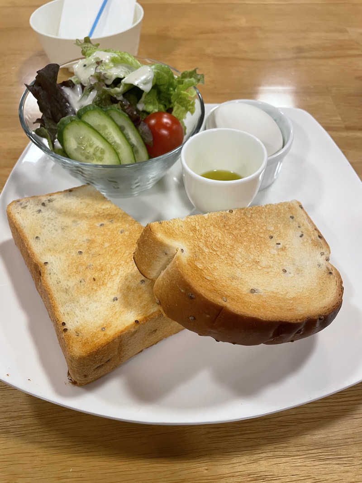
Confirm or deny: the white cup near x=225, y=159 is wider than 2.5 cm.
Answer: yes
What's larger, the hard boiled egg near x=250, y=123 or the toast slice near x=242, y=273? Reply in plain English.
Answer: That's the toast slice.
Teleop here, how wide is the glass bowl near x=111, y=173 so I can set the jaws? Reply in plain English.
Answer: Close to 10.6 cm.
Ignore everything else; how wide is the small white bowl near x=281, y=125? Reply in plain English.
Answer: That'd be about 6.1 cm.
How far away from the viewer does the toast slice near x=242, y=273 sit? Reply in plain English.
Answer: Depth: 36.8 cm.
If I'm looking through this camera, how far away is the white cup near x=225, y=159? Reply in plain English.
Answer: It's about 44.1 cm away.
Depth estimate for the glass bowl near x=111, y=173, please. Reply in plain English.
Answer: Somewhere near 42.1 cm.
